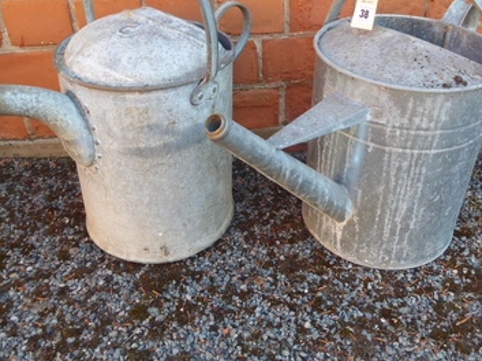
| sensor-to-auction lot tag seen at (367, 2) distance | 944 millimetres |
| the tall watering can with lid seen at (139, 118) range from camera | 893 millimetres |
